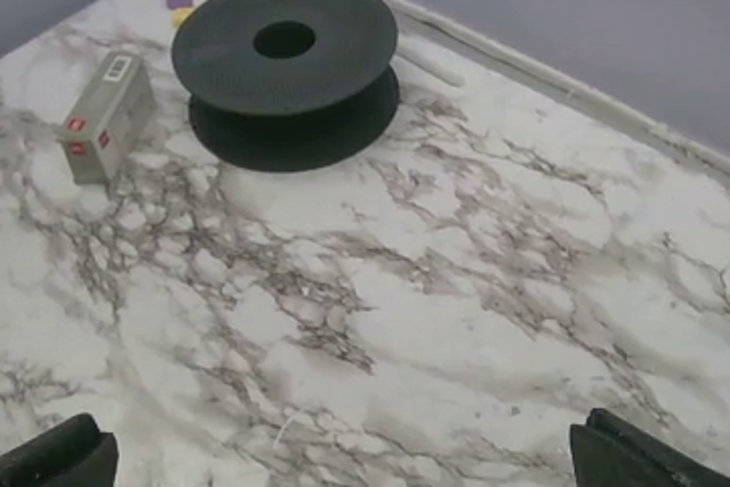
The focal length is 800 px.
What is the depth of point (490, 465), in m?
0.526
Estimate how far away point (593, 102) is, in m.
0.728
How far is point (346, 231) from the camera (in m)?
0.651
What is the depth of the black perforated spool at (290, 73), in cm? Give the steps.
Real size ≈ 18.0 cm
Endpoints: (179, 77), (391, 70)
Size in pixels = √((391 − 179)² + (77 − 70)²) = 212 px
Depth = focal length × real size / size in pixels = 800 × 18.0 / 212 = 67.9 cm
